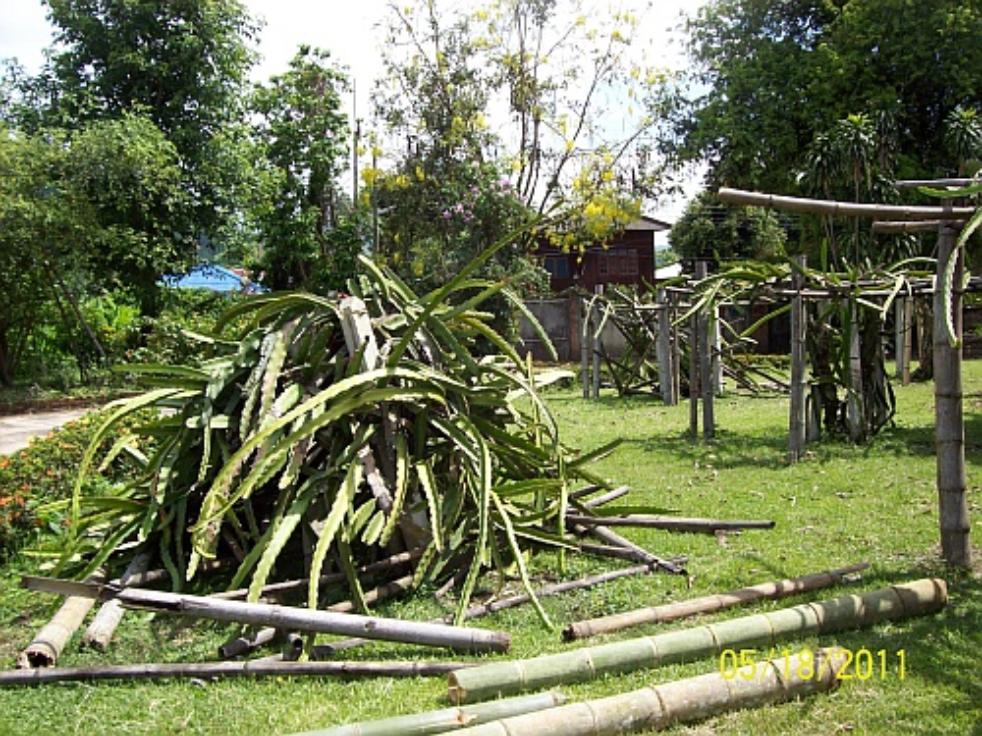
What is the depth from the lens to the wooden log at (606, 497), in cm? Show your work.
Edges: (584, 506), (629, 488)
True size across the line of sight ≈ 33.0 cm
Size in pixels = √((629 - 584)² + (506 - 488)²) = 48 px
Focal length ≈ 960 px
Distance from the camera = focal length × true size / size in pixels = 960 × 33.0 / 48 = 660.0 cm
